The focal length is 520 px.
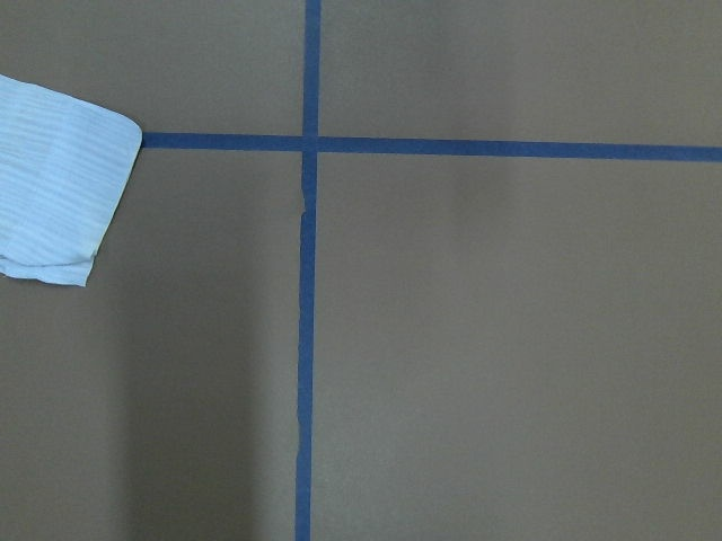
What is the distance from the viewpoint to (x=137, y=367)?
13.20 inches

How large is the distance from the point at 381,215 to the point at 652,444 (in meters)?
0.24

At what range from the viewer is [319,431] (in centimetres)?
34.0

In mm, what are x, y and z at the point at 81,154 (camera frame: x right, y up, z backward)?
(-178, 72, -329)

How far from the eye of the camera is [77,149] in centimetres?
32.9

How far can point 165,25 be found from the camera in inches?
13.03

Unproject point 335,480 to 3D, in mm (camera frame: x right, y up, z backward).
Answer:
(-18, -139, -341)

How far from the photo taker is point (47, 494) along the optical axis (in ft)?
1.10

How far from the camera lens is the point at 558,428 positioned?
0.35m

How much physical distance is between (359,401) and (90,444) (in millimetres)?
175

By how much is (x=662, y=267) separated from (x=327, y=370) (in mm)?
232

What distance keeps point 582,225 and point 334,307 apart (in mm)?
172

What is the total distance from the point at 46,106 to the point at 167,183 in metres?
0.09

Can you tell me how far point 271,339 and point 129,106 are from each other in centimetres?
17.4

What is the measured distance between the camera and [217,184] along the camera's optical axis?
0.34 metres

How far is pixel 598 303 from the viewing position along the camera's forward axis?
1.135 ft

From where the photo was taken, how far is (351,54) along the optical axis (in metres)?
0.34

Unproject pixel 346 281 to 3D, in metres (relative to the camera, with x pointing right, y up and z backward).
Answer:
(-0.010, -0.008, -0.339)
